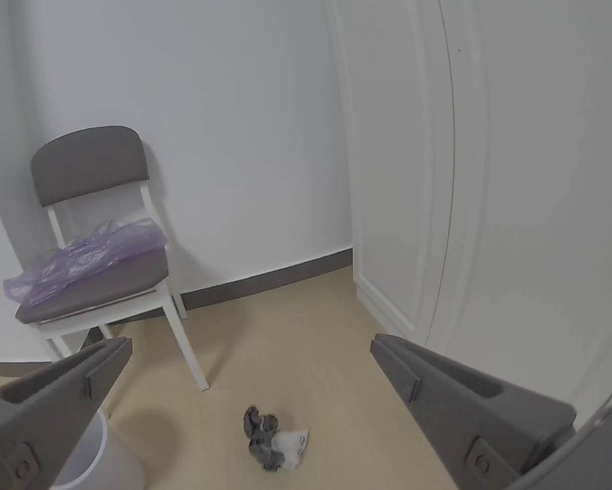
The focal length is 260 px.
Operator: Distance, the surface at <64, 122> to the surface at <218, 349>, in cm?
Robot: about 96.6 cm
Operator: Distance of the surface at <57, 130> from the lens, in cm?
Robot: about 56.5 cm
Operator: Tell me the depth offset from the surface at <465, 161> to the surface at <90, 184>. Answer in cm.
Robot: about 21.0 cm
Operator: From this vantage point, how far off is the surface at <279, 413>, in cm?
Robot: about 65.1 cm
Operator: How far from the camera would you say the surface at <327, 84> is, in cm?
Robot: about 85.7 cm
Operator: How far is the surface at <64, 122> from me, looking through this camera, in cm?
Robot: about 56.5 cm
